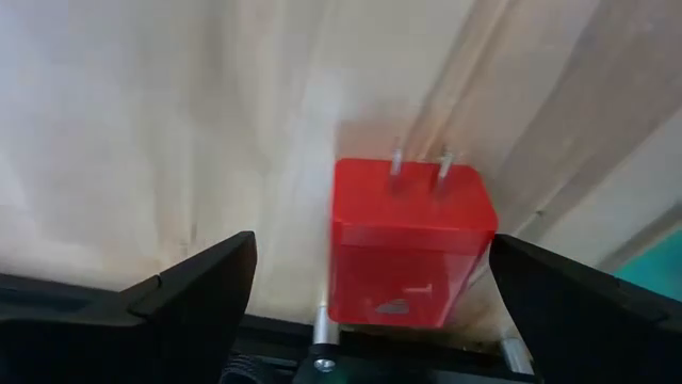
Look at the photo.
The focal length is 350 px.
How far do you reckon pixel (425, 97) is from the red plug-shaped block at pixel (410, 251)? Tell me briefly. Approximately 4.5 cm.
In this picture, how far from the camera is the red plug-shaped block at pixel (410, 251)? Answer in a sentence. The camera is 10.1 cm from the red plug-shaped block at pixel (410, 251).
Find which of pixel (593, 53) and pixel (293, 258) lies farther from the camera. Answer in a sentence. It's pixel (293, 258).
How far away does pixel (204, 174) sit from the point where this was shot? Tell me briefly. Approximately 12.2 cm.
